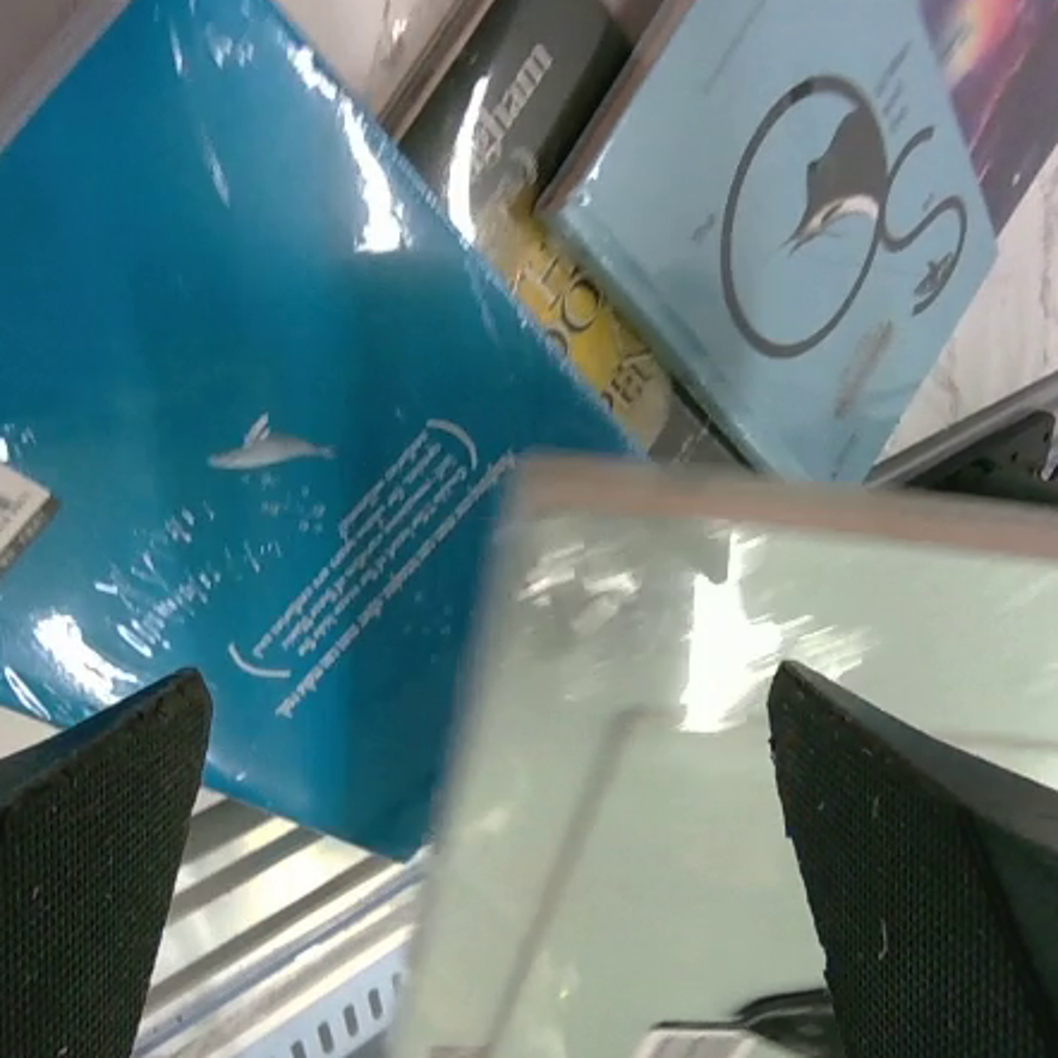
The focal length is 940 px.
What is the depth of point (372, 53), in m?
0.237
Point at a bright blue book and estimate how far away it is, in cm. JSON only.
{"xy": [195, 400], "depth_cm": 19.8}
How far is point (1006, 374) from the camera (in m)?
0.528
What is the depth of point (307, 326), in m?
0.203
